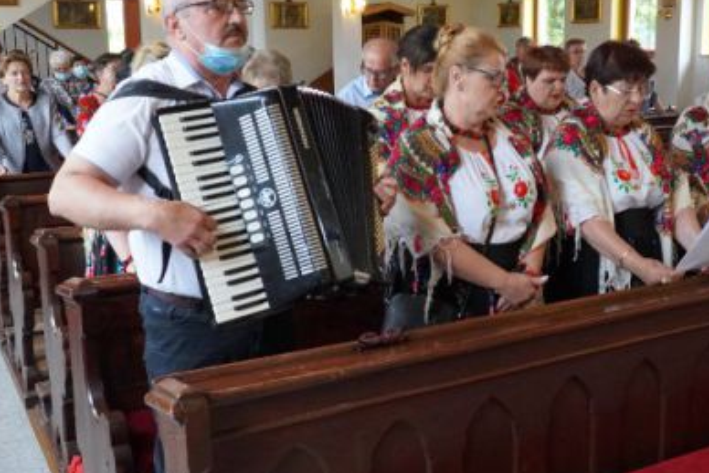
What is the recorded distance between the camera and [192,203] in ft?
5.06

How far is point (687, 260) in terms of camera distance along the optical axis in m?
2.14

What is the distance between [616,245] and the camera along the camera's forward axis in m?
2.27

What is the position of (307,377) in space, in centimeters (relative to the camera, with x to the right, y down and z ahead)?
(-8, 23, 145)

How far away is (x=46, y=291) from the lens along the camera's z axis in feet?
9.14

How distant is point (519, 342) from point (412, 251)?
52 centimetres

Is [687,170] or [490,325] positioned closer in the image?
[490,325]

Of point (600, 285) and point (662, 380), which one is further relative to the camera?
point (600, 285)

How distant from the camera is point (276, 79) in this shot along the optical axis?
3.07 meters

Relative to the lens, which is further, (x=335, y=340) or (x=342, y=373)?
(x=335, y=340)

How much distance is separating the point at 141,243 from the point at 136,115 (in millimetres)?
259

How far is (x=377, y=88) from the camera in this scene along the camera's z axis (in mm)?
3594

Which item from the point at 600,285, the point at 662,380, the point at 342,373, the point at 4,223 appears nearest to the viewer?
the point at 342,373

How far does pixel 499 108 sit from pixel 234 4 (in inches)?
32.1

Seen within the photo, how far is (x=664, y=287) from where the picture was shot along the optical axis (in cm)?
203

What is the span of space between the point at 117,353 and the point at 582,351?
49.1 inches

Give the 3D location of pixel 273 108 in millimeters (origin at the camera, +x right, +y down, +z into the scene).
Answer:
(-148, -233, 1580)

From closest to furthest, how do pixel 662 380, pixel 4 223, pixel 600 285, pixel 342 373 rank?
pixel 342 373, pixel 662 380, pixel 600 285, pixel 4 223

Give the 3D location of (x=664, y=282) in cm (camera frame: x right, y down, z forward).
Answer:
(78, 11, 217)

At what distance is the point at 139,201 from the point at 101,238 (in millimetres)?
1406

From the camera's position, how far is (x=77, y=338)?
7.42ft

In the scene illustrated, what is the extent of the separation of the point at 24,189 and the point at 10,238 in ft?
2.53

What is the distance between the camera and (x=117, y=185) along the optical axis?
172 cm
